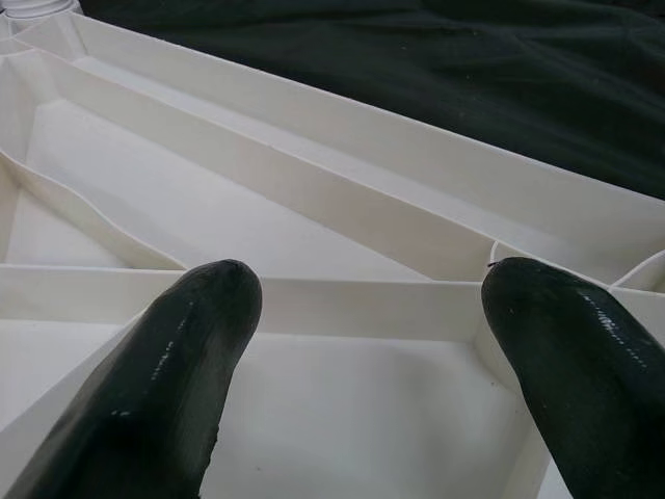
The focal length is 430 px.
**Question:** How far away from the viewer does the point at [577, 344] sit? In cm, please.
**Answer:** The point at [577, 344] sits about 6.7 cm away.

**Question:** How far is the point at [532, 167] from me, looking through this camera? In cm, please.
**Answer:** Looks like 17.9 cm.

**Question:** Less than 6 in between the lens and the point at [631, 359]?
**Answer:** Yep.

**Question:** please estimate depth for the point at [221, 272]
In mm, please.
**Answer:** About 86 mm from the camera.

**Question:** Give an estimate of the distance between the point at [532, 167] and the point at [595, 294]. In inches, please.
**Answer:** approx 4.8 in

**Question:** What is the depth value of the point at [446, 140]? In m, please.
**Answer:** That's 0.197 m.

